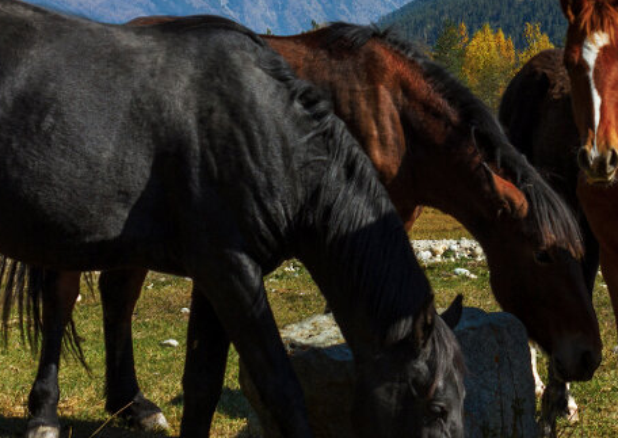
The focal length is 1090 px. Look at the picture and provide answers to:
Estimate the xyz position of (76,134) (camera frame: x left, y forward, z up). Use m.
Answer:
(1.32, 6.42, 0.49)

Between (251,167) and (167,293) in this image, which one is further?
(167,293)

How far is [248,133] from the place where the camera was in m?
6.42

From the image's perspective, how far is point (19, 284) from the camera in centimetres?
917

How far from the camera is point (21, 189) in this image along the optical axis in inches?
253

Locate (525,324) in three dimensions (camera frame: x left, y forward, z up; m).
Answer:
(-1.50, 7.49, -0.73)

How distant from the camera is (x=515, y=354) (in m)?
7.64

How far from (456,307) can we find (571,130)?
2.24 meters

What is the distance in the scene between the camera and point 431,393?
6315mm

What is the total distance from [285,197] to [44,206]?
4.48 ft

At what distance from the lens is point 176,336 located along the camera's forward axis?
13.4m

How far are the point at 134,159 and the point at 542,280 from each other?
8.98 ft

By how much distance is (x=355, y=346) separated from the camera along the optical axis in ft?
21.4

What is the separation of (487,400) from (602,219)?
1625 mm

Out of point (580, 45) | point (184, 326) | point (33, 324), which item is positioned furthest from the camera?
point (184, 326)

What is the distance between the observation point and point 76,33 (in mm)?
6746

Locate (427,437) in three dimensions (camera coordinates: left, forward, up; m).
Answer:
(-0.69, 6.35, -1.26)

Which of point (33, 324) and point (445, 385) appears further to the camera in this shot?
point (33, 324)

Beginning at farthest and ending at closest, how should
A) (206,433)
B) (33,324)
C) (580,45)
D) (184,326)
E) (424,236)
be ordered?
(424,236)
(184,326)
(33,324)
(206,433)
(580,45)

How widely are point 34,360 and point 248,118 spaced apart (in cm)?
635

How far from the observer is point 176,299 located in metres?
15.9

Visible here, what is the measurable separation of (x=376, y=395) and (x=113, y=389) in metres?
3.73
